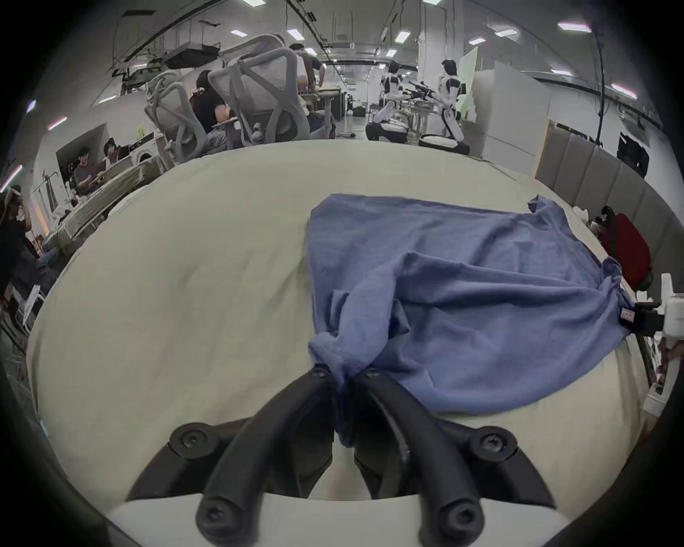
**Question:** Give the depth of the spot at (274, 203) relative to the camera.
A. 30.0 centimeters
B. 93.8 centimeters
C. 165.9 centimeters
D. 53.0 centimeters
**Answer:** A

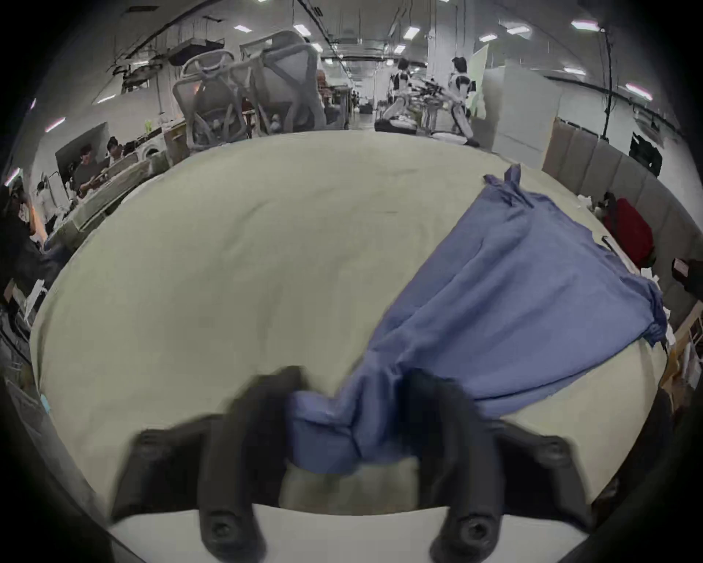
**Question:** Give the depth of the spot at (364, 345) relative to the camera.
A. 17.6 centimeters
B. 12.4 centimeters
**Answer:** B

